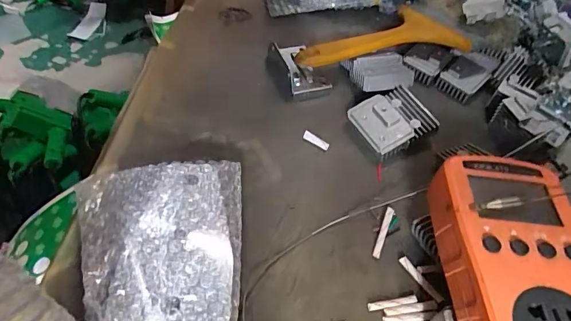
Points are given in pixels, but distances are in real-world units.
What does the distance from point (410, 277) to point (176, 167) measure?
15.8 cm

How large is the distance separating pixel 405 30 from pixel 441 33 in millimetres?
31

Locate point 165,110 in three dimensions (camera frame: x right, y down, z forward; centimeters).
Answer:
(-8.8, -3.7, 31.1)

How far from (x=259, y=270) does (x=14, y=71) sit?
142.7 centimetres

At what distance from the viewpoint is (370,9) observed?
0.440m

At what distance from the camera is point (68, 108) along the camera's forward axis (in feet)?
3.280

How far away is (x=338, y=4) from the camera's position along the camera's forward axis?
42.5 centimetres

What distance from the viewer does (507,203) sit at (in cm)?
21.6

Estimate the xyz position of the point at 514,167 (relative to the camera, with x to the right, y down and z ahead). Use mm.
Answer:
(130, 4, 240)

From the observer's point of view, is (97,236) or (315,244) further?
(315,244)

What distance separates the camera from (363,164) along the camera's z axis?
0.316 m

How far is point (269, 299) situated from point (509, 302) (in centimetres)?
12.1

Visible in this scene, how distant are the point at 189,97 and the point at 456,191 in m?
0.204

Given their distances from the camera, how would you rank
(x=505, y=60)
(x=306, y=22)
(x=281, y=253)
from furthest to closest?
(x=306, y=22) → (x=505, y=60) → (x=281, y=253)

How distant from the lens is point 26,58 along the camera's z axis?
1.363 meters

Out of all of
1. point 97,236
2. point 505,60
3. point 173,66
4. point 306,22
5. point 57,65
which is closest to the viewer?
point 97,236

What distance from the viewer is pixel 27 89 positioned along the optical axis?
990 mm

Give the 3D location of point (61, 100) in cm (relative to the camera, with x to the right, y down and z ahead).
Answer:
(-53.0, -14.3, 99.7)

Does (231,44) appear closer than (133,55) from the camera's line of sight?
Yes

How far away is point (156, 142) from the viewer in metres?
0.300

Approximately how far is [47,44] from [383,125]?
1.401m

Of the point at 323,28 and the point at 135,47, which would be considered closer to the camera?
the point at 323,28

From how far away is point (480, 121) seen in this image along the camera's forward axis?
36.9 centimetres
